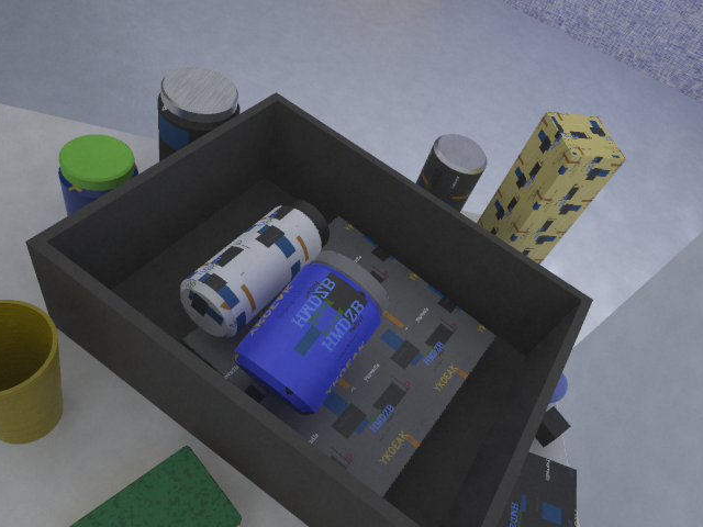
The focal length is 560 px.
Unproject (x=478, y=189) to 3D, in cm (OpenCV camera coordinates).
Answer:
(49.9, -29.1, 216.2)

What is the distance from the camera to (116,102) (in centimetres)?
196.2

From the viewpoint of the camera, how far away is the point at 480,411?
1.868 ft

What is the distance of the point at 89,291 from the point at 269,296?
0.479ft

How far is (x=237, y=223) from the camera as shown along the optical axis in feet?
2.110

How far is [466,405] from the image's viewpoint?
1.868ft

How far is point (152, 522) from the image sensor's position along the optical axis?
1.349 ft

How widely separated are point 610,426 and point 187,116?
2.587 ft

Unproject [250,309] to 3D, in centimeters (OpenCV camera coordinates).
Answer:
(-8.6, 3.9, 48.4)

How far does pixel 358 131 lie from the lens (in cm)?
219.7

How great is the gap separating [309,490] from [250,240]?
217mm

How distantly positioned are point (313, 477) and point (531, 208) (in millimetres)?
370

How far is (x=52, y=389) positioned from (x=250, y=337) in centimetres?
14.6

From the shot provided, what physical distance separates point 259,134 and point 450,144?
21.6cm

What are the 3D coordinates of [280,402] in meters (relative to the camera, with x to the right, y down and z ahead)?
(-0.061, 0.120, 0.485)

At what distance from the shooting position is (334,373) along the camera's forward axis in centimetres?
43.9

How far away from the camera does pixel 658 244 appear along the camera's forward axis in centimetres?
223.6

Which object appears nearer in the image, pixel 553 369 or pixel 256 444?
pixel 256 444

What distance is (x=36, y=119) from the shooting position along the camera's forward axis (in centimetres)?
66.9
